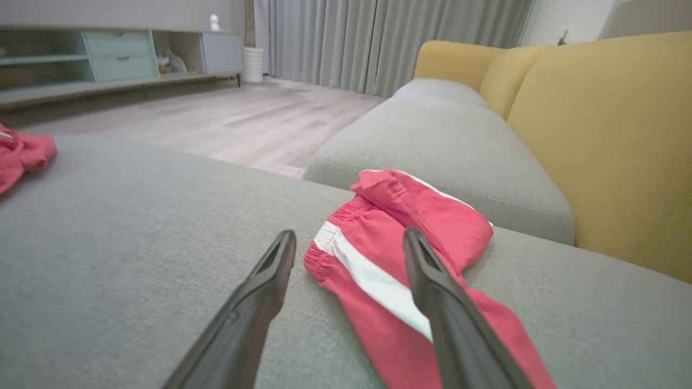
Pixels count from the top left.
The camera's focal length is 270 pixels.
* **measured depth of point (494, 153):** 63.4 cm
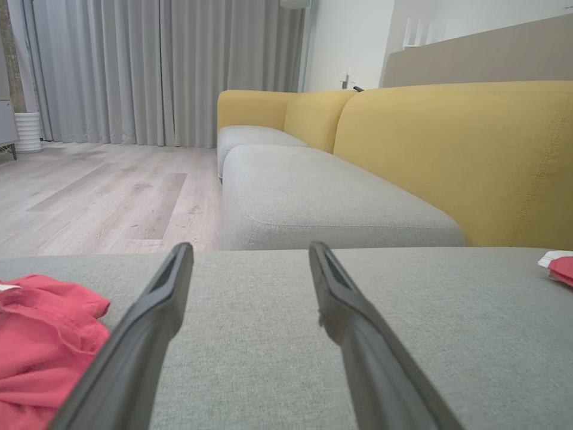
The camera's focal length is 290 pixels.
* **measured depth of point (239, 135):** 203.3 cm
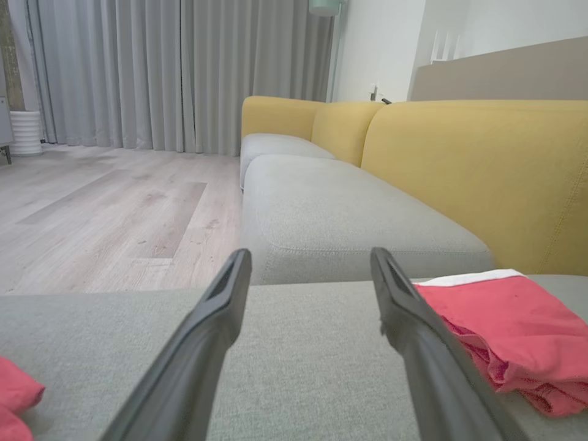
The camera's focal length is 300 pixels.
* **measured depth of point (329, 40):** 332.9 cm
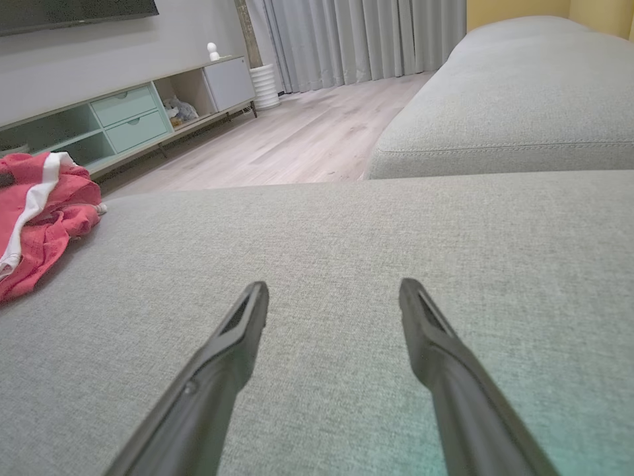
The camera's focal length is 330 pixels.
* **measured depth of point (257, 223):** 28.5 cm
